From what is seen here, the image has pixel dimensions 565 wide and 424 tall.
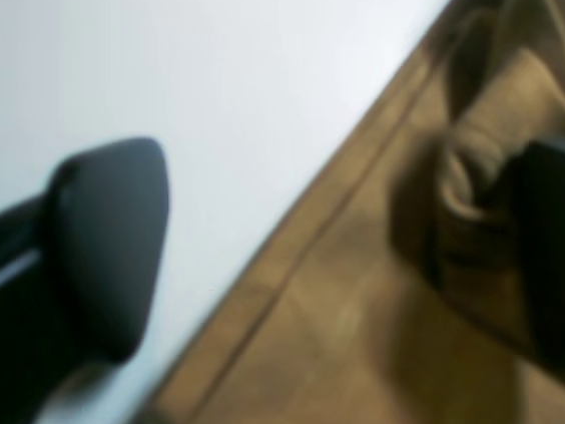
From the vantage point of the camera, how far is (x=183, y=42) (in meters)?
0.13

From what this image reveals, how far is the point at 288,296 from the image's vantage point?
0.10 metres

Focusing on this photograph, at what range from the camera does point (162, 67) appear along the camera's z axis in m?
0.13

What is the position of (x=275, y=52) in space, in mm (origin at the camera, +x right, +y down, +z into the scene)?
(-1, -38, 130)

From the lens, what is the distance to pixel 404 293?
103 mm

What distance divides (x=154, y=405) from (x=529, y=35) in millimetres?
105

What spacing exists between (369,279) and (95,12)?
0.289 feet

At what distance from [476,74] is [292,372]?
71mm

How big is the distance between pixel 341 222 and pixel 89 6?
0.08 meters

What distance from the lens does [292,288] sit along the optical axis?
10.3 centimetres

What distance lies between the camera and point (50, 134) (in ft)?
0.41

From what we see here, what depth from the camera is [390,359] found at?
0.10 metres

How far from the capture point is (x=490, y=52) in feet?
0.37

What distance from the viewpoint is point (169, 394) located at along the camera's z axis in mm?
103

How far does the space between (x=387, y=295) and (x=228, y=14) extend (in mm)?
76

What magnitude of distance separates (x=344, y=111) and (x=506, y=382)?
0.07 meters

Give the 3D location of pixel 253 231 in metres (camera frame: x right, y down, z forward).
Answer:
(-0.006, 0.004, 0.121)

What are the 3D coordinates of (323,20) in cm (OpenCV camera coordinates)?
(1.0, -4.6, 13.1)
